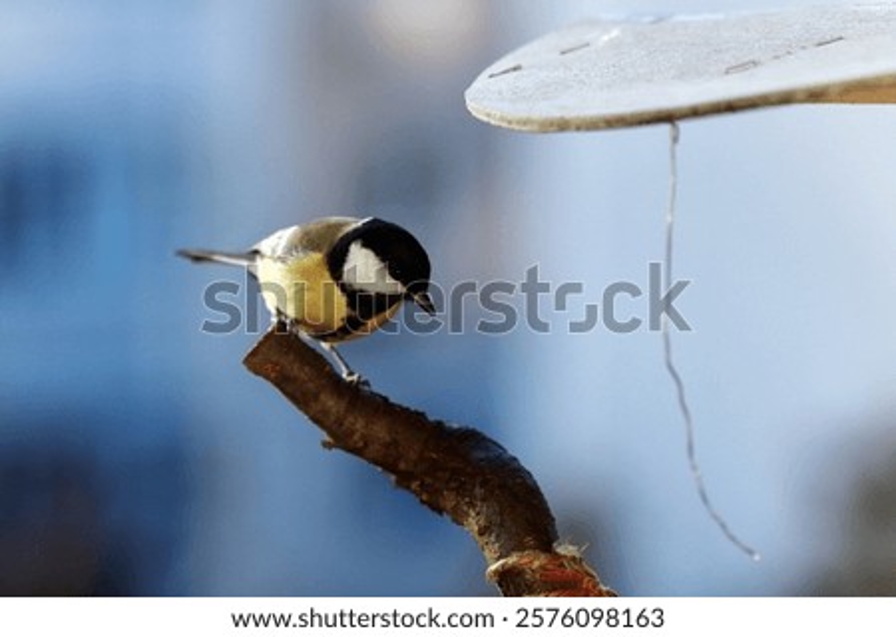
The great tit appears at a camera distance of 0.960 metres.
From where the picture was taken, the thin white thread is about 0.807 metres away.
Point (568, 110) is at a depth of 0.741 metres.
